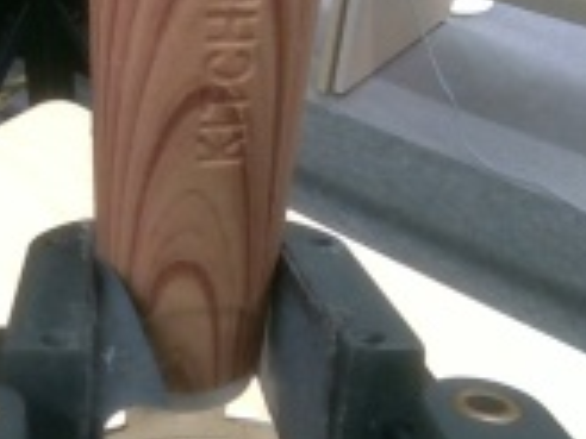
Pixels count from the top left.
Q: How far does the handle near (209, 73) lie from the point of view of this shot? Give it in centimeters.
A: 8.2 cm
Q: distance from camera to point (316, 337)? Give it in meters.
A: 0.083 m
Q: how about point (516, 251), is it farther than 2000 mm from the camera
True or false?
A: False
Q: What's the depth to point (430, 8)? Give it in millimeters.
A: 2150 mm
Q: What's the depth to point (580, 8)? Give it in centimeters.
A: 159.4 cm
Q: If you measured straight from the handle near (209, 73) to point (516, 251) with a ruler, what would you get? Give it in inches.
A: 62.1 in
